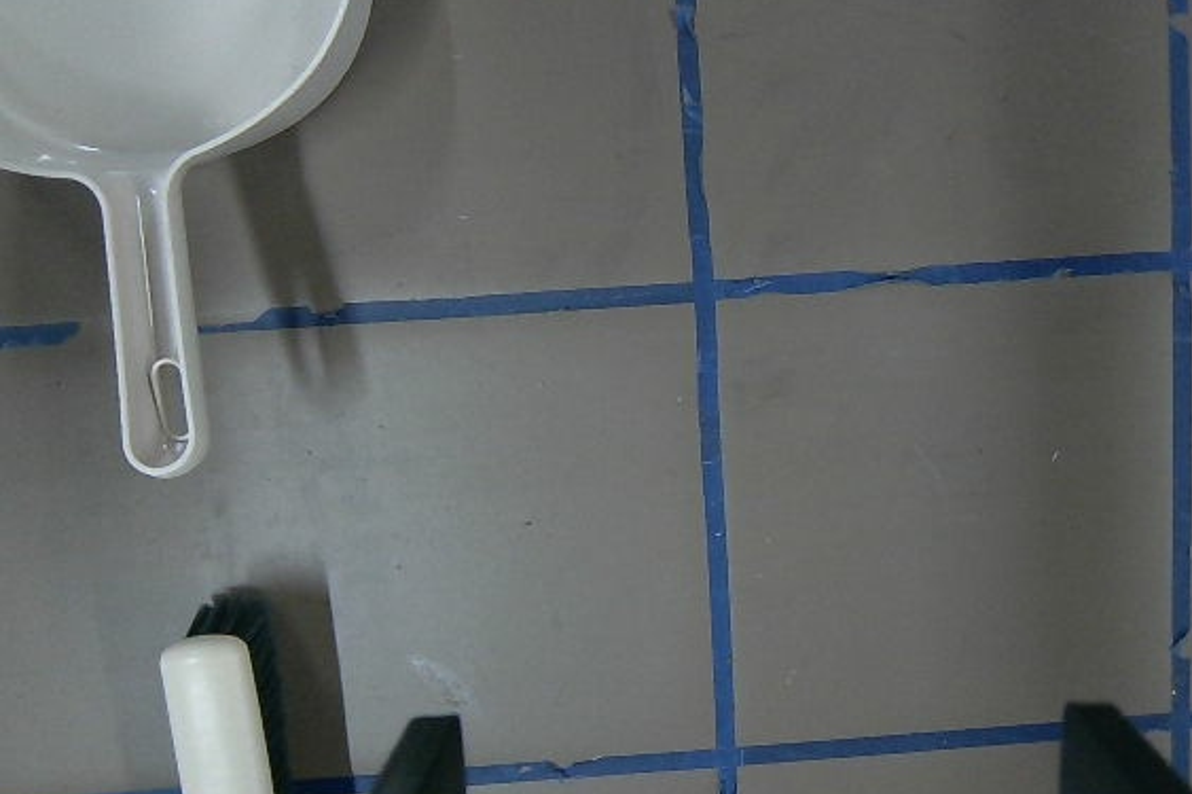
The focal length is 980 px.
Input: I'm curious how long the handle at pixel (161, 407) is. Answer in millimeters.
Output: 124 millimeters.
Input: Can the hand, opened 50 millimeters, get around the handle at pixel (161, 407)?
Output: Yep.
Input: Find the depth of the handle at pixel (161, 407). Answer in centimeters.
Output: 39.8 centimeters.
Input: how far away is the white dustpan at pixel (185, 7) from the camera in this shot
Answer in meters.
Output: 0.455 meters.
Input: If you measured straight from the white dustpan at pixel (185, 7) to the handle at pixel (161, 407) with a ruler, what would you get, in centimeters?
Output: 19.3 centimeters.
